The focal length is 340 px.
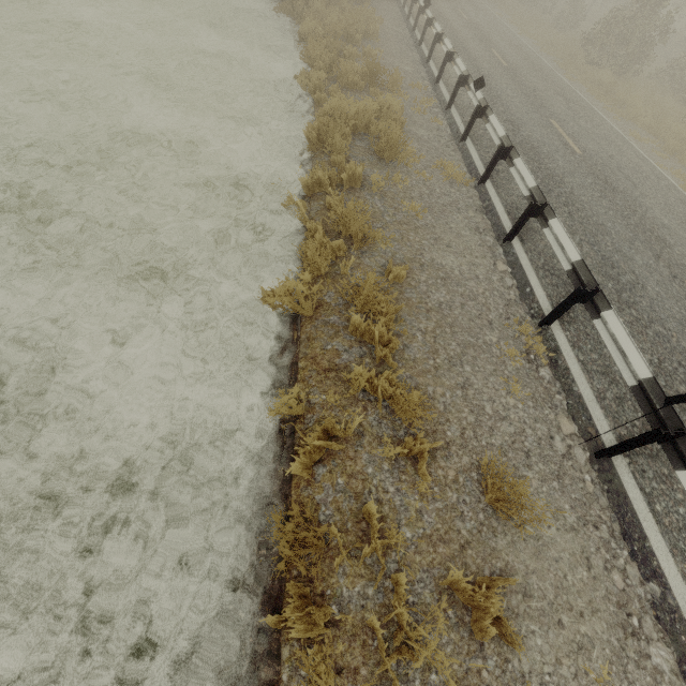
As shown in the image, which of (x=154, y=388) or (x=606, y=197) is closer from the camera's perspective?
(x=154, y=388)

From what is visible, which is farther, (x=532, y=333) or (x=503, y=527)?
(x=532, y=333)

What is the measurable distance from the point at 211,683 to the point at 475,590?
2.19 m

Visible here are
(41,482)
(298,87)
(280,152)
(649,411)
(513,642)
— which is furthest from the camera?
(298,87)

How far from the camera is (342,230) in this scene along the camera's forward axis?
5.59 metres

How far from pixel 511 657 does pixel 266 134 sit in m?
9.38

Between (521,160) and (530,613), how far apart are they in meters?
7.32

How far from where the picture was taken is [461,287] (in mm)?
5516

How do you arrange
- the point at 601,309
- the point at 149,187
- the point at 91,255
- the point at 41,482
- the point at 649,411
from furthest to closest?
the point at 149,187 > the point at 91,255 > the point at 601,309 > the point at 649,411 > the point at 41,482

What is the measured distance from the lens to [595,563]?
11.3 ft

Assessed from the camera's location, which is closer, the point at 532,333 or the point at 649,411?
the point at 649,411

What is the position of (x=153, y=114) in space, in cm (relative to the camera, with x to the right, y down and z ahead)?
(-411, -497, 745)

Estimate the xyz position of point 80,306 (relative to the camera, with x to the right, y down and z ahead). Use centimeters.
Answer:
(-338, -48, 443)

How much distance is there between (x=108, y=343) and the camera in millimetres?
4203

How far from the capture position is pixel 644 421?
14.6 feet

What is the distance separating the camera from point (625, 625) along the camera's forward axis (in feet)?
10.4

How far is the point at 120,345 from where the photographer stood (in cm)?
422

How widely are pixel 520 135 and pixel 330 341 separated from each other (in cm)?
935

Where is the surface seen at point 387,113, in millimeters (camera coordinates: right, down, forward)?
(1091, -5640, 8414)

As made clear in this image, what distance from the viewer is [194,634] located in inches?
112

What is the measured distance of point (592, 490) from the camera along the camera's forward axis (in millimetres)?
3900

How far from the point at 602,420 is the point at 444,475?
7.80 feet

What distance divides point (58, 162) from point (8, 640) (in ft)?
22.2
